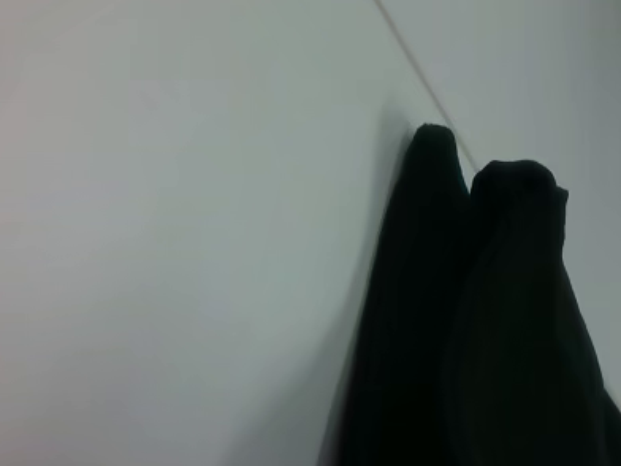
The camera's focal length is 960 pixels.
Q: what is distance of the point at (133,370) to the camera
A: 0.167 meters
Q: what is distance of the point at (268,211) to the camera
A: 0.222 meters
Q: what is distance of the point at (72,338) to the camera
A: 0.158 meters
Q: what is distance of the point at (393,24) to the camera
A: 0.330 meters
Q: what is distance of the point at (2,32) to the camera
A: 0.168 meters
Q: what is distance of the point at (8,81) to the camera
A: 0.166 meters
